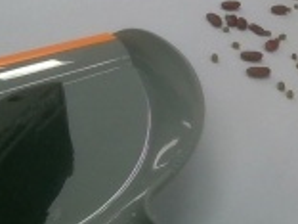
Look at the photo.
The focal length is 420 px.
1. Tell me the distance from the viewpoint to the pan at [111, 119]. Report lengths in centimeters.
That's 22.1cm.
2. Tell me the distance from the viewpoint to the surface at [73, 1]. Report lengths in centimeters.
That's 32.3cm.
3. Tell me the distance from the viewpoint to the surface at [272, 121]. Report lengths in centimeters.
That's 22.6cm.
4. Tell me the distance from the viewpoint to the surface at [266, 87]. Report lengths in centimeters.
That's 25.1cm.
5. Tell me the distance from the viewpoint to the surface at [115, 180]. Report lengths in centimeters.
That's 19.2cm.
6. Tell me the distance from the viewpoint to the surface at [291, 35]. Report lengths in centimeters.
That's 30.3cm.
